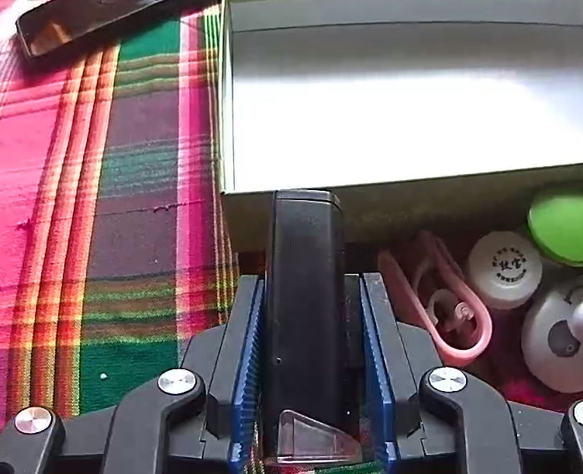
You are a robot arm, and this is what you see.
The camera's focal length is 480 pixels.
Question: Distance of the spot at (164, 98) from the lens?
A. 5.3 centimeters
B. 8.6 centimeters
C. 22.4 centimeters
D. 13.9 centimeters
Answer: C

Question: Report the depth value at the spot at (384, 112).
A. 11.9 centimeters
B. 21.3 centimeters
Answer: B

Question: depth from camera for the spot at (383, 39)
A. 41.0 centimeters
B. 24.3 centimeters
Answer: B

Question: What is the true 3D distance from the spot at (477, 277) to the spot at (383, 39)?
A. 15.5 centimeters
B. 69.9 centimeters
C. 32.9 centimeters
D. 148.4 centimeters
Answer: A

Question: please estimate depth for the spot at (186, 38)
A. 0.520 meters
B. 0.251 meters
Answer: B

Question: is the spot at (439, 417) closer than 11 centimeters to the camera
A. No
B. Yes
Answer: B

